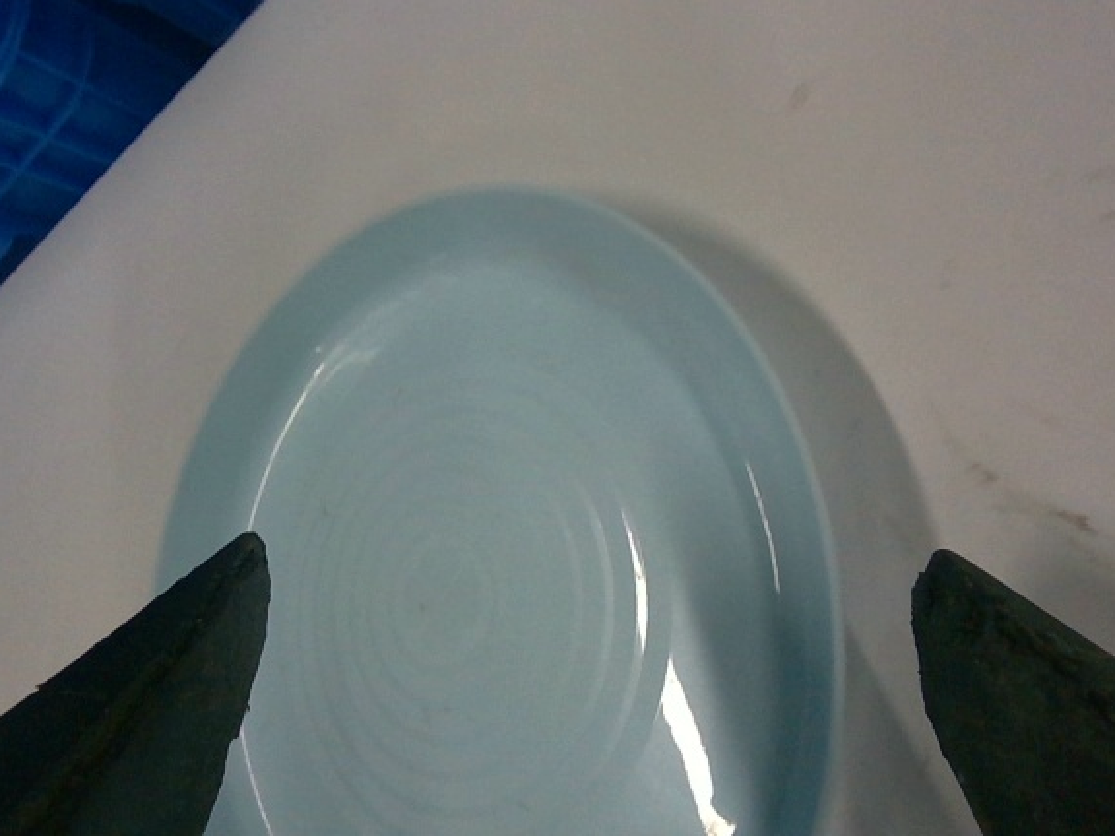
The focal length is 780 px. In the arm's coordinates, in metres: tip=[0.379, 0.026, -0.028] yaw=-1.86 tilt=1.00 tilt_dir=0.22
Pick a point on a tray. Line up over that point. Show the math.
Tray: pixel (485, 524)
Where the gripper would land: (744, 582)
Offset right in the picture: about -0.061 m
Offset up in the picture: about 0.014 m
Picture right, in the arm's axes = (cos(yaw), sin(yaw)) = (cos(-1.86), sin(-1.86)) = (-0.285, -0.958)
Picture up, in the arm's axes = (-sin(yaw), cos(yaw)) = (0.958, -0.285)
Move = offset right * picture right + offset up * picture up = -0.061 * (-0.285, -0.958) + 0.014 * (0.958, -0.285) = (0.031, 0.054) m
Target = tip + move = (0.379, 0.026) + (0.031, 0.054) = (0.410, 0.080) m
Distance to move = sqrt(0.031^2 + 0.054^2) = 0.062 m
Lined up already (within 0.02 m)? 0.062 >= 0.02, so no
